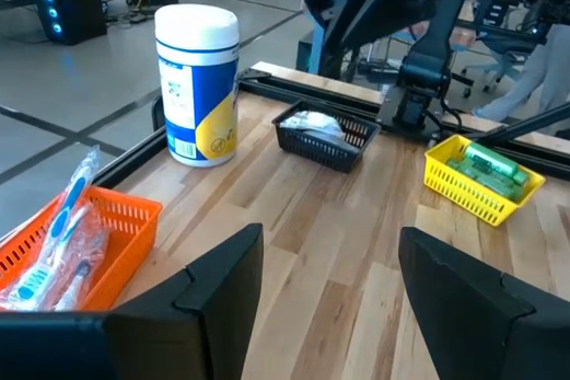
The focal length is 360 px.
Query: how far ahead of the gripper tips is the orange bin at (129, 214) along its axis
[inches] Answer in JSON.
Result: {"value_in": 11.1}
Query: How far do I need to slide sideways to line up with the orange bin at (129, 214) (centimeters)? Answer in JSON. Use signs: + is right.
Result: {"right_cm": -21.3}
